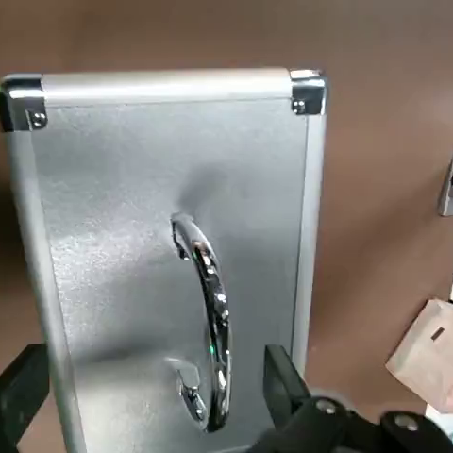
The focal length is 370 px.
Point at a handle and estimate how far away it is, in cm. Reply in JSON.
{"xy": [192, 244], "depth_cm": 16.4}
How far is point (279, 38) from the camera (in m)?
0.31
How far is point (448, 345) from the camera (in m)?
0.40
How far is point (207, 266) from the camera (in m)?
0.16
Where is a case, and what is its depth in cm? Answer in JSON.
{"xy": [169, 186], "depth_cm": 17.6}
